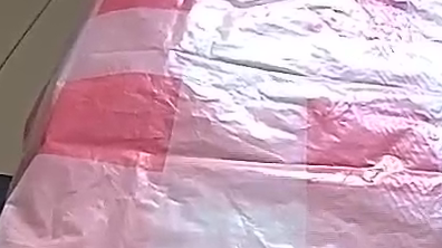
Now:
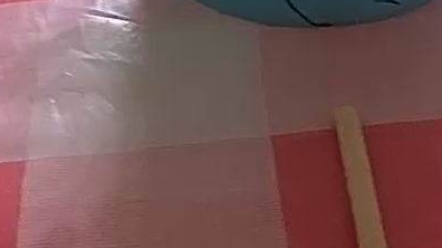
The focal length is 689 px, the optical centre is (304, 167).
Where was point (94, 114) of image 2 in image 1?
out of view
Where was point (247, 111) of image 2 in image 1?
out of view
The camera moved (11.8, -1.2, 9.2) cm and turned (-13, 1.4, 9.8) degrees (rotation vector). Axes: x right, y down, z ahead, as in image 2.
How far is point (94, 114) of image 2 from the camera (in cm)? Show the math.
Same point in image 1: out of view, so can't triangulate
Estimated depth ~ 15.9 cm
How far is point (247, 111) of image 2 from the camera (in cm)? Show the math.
Same point in image 1: out of view, so can't triangulate
Estimated depth ~ 16.0 cm
